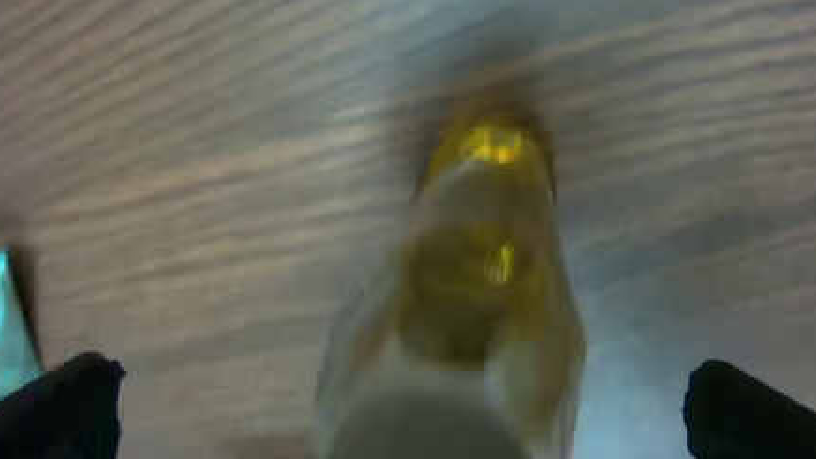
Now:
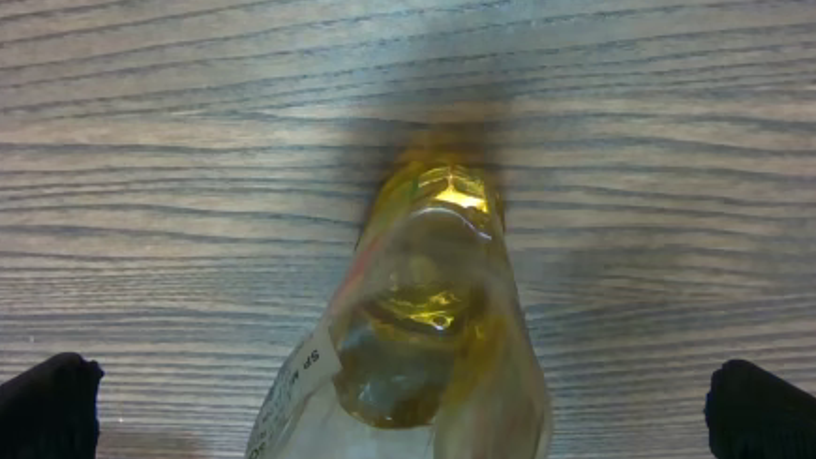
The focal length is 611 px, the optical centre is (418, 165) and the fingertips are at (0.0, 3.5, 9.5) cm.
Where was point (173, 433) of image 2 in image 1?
[306, 430]
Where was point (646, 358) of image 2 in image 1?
[735, 269]
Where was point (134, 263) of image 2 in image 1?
[235, 285]
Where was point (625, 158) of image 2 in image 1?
[660, 78]
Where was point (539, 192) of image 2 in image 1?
[583, 132]
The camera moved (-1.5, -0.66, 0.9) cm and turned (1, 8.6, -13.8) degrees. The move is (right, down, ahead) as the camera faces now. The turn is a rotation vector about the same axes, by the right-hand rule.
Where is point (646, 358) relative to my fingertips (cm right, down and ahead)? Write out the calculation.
Match in image 1: (735, 269)
Lens distortion: small
With the camera's turn undone = (735, 269) rotated by (-1, -8.6, 13.8) degrees = (596, 332)
Disparity in x = 596 - 646 = -50 px
Pixels from centre = 596 - 418 = 178 px
Depth = (focal length × move right - pixels from centre × move ahead) / disparity = (611 × (-1.5) - 178 × 0.9) / (-50) = (-916.5 - 160.2) / (-50) = -1076.7 / (-50) = 21.5 cm
Right of the camera = (x - centre x) × depth / focal length = (646 - 418) × 21.5 / 611 = 8.0 cm
Down from the camera = (y - centre y) × depth / focal length = (358 - 165) × 21.5 / 611 = 6.8 cm
From the fingertips = (right, down, depth) - fingertips = (8.0, 6.8, 21.5) - (0.0, 3.5, 9.5) = (8.0, 3.3, 12.0) cm
Between the fingers? no
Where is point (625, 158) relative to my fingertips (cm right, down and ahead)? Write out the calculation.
Match in image 1: (660, 78)
Lens distortion: small
With the camera's turn undone = (660, 78) rotated by (-1, -8.6, 13.8) degrees = (571, 139)
Disparity in x = 571 - 625 = -54 px
Pixels from centre = 571 - 418 = 153 px
Depth = (focal length × move right - pixels from centre × move ahead) / disparity = (611 × (-1.5) - 153 × 0.9) / (-54) = (-916.5 - 137.7) / (-54) = -1054.2 / (-54) = 19.5 cm
Right of the camera = (x - centre x) × depth / focal length = (625 - 418) × 19.5 / 611 = 6.6 cm
Down from the camera = (y - centre y) × depth / focal length = (158 - 165) × 19.5 / 611 = -0.2 cm
From the fingertips = (right, down, depth) - fingertips = (6.6, -0.2, 19.5) - (0.0, 3.5, 9.5) = (6.6, -3.7, 10.0) cm
Between the fingers? no
